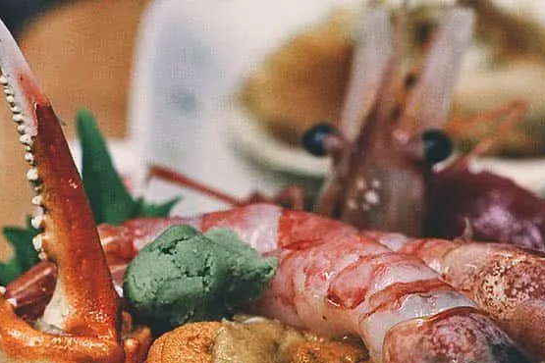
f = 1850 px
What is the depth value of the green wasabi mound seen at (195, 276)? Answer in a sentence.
In this image, the depth of the green wasabi mound seen at (195, 276) is roughly 11.4 inches.

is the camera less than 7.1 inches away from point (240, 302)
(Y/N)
N.

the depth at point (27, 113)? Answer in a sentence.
In this image, the depth of point (27, 113) is roughly 10.9 inches.

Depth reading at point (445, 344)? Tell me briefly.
The distance from the camera to point (445, 344) is 10.7 inches.

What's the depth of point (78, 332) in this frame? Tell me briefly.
Point (78, 332) sits 11.2 inches from the camera.

